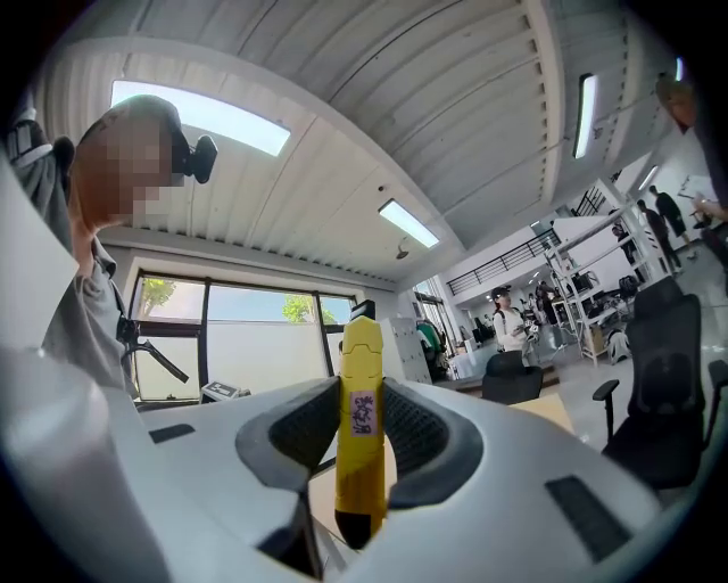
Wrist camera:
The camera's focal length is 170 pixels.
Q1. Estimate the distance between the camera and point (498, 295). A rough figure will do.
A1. 1.7 meters

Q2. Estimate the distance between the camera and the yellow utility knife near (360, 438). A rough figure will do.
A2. 0.1 meters

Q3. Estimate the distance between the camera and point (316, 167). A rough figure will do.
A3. 1.4 meters

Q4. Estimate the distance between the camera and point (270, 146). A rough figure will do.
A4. 0.8 meters

